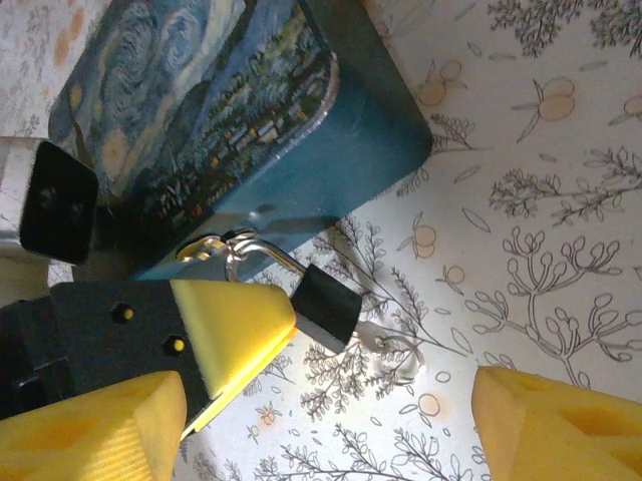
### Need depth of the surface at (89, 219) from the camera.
6.7 inches

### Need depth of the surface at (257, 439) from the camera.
8.6 inches

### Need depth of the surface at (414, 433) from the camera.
6.4 inches

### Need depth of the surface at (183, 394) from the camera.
3.7 inches

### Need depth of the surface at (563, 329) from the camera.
5.3 inches

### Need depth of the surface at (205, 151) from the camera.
5.3 inches

